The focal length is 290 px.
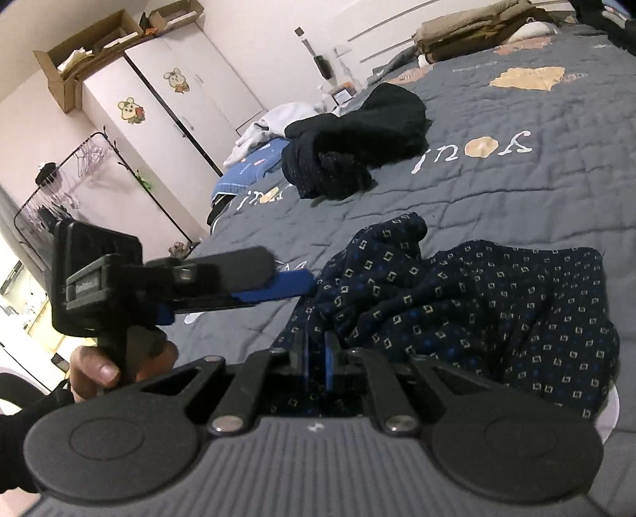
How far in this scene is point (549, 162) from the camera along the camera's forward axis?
0.842 ft

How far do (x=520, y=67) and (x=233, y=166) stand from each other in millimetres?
1136

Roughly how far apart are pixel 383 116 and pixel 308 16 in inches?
63.61

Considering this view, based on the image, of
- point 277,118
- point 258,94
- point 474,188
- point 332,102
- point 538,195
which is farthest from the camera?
point 258,94

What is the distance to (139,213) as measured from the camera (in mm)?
2048

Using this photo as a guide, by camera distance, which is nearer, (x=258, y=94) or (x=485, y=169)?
(x=485, y=169)

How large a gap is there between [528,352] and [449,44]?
4.280ft

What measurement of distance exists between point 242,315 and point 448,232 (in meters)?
0.29

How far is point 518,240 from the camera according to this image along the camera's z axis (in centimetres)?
22.9

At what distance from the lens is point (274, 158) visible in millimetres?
1075

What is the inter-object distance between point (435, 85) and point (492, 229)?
2.445ft

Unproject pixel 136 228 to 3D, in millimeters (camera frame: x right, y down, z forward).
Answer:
(-1431, -326, 2044)

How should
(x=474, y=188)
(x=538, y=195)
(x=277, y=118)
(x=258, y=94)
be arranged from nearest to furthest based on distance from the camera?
(x=538, y=195)
(x=474, y=188)
(x=277, y=118)
(x=258, y=94)

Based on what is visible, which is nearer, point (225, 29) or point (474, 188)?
point (474, 188)

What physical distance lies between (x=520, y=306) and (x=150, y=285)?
0.719 feet

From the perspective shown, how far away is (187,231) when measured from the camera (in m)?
2.17

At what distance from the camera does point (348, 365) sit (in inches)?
3.60

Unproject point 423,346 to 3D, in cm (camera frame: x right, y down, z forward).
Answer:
(5.3, 3.8, 13.6)

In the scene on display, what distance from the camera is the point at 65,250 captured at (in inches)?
5.86

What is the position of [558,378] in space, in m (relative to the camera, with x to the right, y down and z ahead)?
(0.129, 0.058, 0.109)

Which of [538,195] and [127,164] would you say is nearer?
[538,195]

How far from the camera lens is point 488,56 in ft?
2.34

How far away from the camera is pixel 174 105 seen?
176.1 centimetres
